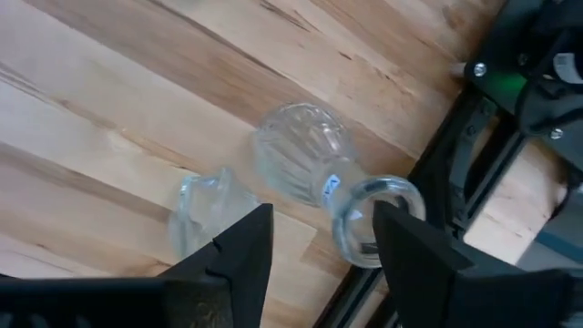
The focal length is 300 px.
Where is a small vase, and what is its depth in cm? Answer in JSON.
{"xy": [217, 200], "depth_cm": 23.7}
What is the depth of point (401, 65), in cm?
24.1
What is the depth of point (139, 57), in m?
0.199
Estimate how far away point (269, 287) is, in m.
0.271
